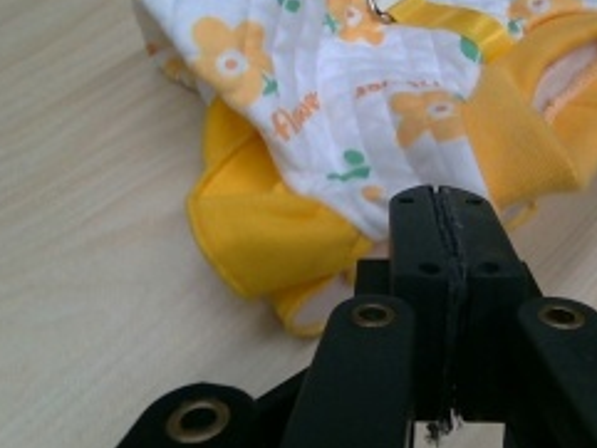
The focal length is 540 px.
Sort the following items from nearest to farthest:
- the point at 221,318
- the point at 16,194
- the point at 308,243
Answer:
the point at 308,243
the point at 221,318
the point at 16,194

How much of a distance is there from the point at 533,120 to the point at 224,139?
0.095m

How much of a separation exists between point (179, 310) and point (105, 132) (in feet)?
0.250

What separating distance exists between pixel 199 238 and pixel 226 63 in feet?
0.179

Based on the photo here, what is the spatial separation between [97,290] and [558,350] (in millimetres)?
148

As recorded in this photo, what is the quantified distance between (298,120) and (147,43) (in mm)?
78

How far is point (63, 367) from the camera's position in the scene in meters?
0.167

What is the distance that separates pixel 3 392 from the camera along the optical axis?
0.164m

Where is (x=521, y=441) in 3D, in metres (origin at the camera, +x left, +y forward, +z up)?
(-0.030, 0.070, -0.030)

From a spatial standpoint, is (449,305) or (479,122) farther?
(479,122)

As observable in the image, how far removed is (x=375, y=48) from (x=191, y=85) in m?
0.070

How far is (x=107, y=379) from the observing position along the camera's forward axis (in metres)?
0.164

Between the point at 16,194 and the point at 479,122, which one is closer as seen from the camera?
the point at 479,122

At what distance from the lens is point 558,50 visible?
0.174 m

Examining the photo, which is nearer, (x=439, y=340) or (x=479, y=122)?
(x=439, y=340)

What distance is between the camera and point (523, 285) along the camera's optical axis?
0.241 feet

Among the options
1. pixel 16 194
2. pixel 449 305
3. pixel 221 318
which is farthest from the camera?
pixel 16 194

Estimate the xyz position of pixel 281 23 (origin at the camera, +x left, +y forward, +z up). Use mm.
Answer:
(5, 184, 68)

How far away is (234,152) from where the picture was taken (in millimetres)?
170

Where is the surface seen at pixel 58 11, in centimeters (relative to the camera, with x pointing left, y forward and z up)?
(9.8, 23.9, 8.9)

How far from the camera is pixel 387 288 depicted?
0.083m

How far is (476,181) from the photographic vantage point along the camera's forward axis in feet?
0.465

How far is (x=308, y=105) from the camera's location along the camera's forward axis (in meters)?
0.176
